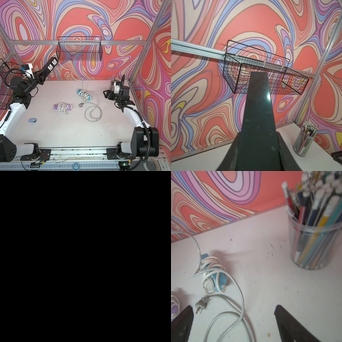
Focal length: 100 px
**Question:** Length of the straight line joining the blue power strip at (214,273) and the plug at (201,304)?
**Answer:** About 121mm.

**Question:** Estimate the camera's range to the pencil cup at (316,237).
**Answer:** About 177mm.

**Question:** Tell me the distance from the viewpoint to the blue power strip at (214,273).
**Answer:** About 270mm.

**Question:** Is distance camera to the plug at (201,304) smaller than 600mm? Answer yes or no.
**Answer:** Yes.

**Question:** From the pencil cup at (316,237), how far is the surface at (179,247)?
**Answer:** About 699mm.

